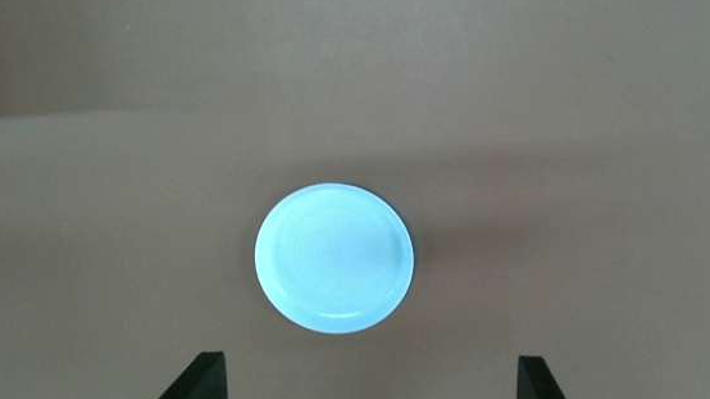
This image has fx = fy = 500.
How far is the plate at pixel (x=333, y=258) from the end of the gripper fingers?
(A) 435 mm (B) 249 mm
A
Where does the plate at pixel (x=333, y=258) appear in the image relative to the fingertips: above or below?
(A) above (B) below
A
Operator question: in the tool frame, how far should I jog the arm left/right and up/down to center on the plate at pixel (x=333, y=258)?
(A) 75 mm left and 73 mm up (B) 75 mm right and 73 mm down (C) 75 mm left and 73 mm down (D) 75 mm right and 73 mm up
C
